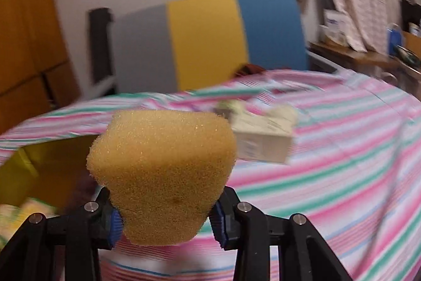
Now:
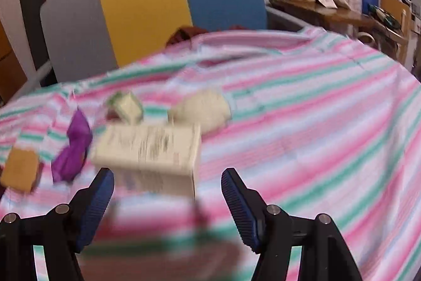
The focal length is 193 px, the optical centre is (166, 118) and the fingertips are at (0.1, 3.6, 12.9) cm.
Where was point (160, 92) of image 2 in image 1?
[250, 106]
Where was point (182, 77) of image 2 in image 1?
[262, 99]
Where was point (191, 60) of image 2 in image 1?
[266, 87]
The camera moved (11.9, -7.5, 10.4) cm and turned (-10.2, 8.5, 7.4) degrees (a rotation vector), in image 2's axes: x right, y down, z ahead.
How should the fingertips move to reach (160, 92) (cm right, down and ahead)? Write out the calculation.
Match in image 1: (250, 106)
Lens distortion: too large to triangulate
Estimated depth ≈ 28.2 cm
Right of the camera = (x - centre x) * depth / focal length = (160 - 166) * 28.2 / 193 = -0.9 cm
Down from the camera = (y - centre y) * depth / focal length = (92 - 118) * 28.2 / 193 = -3.8 cm
Offset = (right, down, depth) - fingertips = (-0.9, -3.8, 28.2) - (0.1, 3.6, 12.9) = (-1.0, -7.4, 15.3) cm
Would the fingertips close on that exact spot? no
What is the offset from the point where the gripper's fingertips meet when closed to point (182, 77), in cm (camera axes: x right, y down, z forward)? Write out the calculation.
Match in image 1: (262, 99)
Lens distortion: too large to triangulate
Estimated depth ≈ 30.2 cm
Right of the camera = (x - centre x) * depth / focal length = (182 - 166) * 30.2 / 193 = 2.5 cm
Down from the camera = (y - centre y) * depth / focal length = (77 - 118) * 30.2 / 193 = -6.4 cm
Offset = (right, down, depth) - fingertips = (2.5, -6.4, 30.2) - (0.1, 3.6, 12.9) = (2.4, -10.0, 17.3) cm
Would the fingertips close on that exact spot? no
